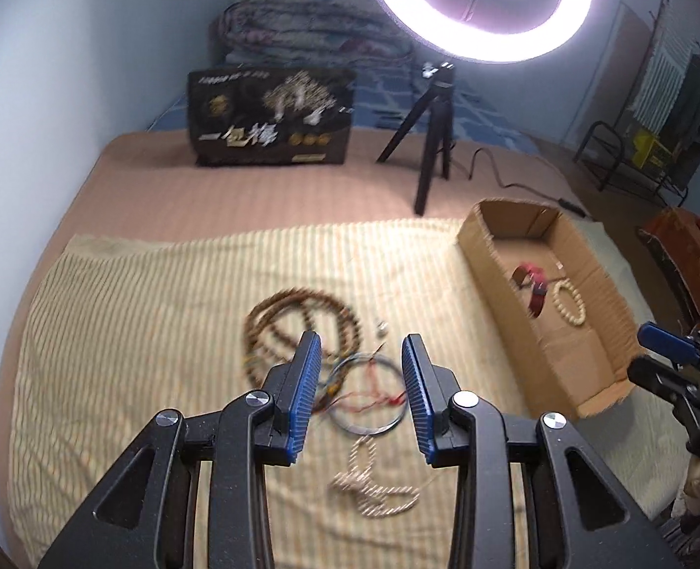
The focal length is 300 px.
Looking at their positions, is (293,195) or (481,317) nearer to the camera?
(481,317)

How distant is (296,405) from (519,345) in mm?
244

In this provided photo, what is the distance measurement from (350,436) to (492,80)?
1.89 meters

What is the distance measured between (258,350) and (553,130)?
2.26 m

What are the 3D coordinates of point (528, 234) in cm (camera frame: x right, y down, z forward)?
(25.3, -6.7, 37.3)

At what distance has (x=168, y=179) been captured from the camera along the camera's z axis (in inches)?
14.48

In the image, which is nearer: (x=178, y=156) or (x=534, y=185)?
(x=178, y=156)

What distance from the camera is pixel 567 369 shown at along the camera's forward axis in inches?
10.20

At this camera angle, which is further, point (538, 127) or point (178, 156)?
point (538, 127)

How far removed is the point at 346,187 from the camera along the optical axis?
40.4 centimetres

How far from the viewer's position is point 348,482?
0.20 metres

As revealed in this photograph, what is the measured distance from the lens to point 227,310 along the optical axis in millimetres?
267

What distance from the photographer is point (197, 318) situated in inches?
10.08

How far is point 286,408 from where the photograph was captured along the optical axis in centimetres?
7.5

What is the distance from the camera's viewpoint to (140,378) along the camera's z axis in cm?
21.1

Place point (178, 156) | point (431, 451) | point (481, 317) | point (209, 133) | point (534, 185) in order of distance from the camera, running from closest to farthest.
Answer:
point (431, 451) < point (481, 317) < point (209, 133) < point (178, 156) < point (534, 185)

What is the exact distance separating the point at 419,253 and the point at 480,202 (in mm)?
94

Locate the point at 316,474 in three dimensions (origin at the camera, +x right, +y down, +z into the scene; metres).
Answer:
(-0.026, 0.145, 0.197)

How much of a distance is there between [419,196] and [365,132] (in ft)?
0.71

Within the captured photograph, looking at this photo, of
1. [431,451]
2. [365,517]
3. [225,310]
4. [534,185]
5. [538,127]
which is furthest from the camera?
[538,127]

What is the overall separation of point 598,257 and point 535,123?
1.73 metres

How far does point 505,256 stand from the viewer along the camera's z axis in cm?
35.0

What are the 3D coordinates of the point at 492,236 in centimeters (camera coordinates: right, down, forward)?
(18.6, -6.1, 36.3)
